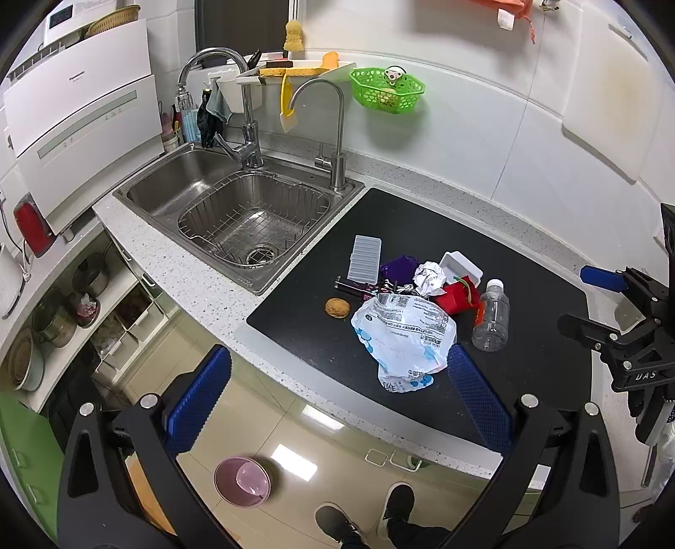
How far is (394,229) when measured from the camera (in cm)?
52.6

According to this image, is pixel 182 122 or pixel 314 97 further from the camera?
pixel 182 122

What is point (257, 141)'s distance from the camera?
2.103 feet

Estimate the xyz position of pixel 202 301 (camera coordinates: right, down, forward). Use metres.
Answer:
(-0.225, 0.047, 0.390)

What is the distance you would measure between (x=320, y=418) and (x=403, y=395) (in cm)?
85.0

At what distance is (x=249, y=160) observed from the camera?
2.212 feet

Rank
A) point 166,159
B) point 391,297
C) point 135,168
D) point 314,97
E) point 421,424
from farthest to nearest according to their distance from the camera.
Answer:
point 166,159 → point 135,168 → point 314,97 → point 391,297 → point 421,424

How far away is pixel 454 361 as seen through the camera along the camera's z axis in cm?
10.2

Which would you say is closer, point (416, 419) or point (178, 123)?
point (416, 419)

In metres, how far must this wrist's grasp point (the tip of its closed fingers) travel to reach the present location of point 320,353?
0.232

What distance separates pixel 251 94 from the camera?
0.529 meters

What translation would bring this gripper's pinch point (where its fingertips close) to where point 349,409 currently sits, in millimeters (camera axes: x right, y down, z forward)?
(16, 140, 169)

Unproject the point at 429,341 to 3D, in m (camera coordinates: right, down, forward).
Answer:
(0.120, 0.089, 0.313)

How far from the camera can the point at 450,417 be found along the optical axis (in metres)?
0.290

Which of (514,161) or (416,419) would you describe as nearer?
(416,419)

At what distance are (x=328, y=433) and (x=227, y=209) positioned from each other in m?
0.954

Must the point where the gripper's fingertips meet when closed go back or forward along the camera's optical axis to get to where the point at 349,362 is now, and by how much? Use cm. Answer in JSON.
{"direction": "forward", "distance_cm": 21.1}

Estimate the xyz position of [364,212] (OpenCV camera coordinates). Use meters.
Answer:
(0.060, -0.133, 0.558)

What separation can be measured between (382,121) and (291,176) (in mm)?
279

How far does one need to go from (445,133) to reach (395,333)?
45.6cm

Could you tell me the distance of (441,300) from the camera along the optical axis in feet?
1.264

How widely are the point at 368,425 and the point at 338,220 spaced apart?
393mm

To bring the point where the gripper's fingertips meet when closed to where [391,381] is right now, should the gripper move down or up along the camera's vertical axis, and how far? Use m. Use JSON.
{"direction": "down", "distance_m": 0.097}

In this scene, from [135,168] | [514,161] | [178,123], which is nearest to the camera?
[514,161]

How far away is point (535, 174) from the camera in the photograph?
421 mm

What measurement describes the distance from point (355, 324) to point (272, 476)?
97.3 centimetres

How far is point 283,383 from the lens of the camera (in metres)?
0.320
